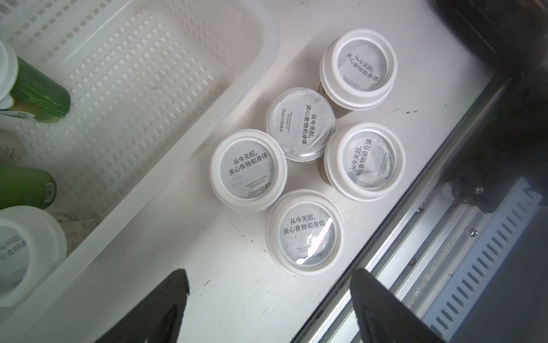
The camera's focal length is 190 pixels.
- Which side of the image would the yogurt cup @ (248, 168) move toward on its way to the white basket @ (157, 66), the left or the right?
- left
- If the gripper travels 20 cm the way it's pointing, do its fingertips stop short of the point level with the yogurt cup @ (248, 168)? (yes/no)
- no
- Going by the picture alone, is the yogurt cup @ (248, 168) up or down from the white basket @ (157, 66)? One word.
- down
